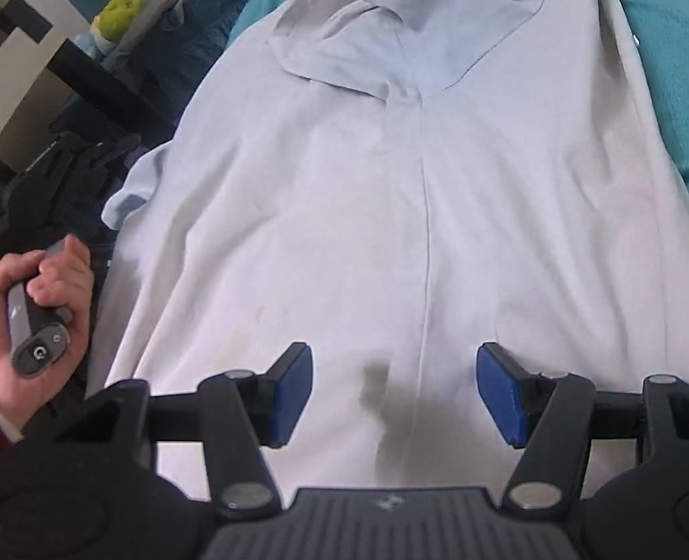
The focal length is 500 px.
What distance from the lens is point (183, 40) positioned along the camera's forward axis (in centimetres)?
97.8

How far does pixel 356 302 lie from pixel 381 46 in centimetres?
18.2

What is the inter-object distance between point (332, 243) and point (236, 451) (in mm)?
199

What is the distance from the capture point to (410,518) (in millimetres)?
55

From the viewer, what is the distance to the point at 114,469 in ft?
0.197

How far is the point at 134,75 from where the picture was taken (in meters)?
1.020

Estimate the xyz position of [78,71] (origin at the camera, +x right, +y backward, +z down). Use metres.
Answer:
(-0.486, -0.737, -0.356)

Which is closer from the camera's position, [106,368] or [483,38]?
[483,38]

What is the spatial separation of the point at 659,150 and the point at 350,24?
10.41 inches

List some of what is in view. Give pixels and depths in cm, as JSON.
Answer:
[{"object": "white shirt", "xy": [405, 197], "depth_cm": 23.6}]

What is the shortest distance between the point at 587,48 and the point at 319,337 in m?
0.185

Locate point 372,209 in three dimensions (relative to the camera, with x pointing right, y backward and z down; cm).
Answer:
(1.4, -25.6, -3.7)

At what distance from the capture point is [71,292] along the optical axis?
30.2 cm

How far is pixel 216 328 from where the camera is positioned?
297 mm

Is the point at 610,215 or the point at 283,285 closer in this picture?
the point at 610,215

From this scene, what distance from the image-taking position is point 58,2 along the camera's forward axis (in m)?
1.352

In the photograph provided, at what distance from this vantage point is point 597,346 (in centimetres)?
14.1

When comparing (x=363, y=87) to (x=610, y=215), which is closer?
(x=610, y=215)
